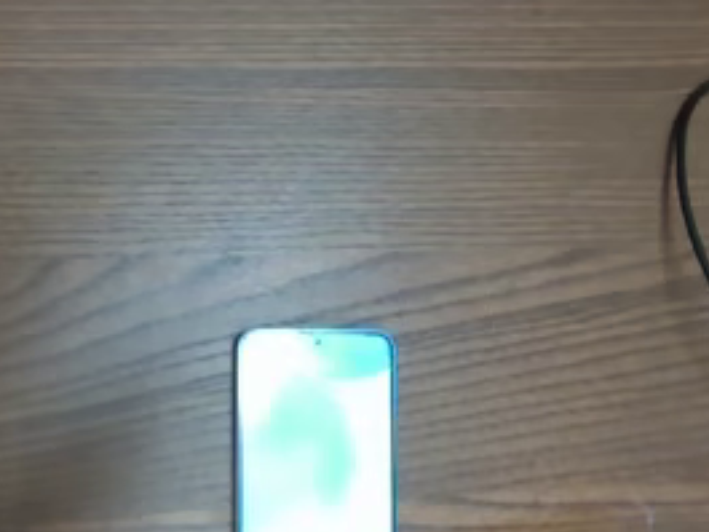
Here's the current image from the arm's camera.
(1) Judging by depth only, is point (x=76, y=244) nearer to the viewer than point (x=648, y=375)? Return JSON.
Solution: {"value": true}
(2) What is the true 3D distance from point (x=648, y=375) to point (x=76, y=244)? Use cm. Return JSON.
Solution: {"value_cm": 29.7}
(3) What distance is point (x=664, y=68) from the camera at? Use cm. Return JSON.
Solution: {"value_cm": 49.6}
(4) dist point (x=638, y=199) to point (x=73, y=343)? Use cm. Return JSON.
Solution: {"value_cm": 29.9}
(5) Farther one, point (x=638, y=199) or point (x=292, y=461)? Return JSON.
Solution: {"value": "point (x=638, y=199)"}
(6) Work out how far point (x=207, y=503) is from the camera's viewpoint. Use cm. Return JSON.
Solution: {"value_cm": 39.4}
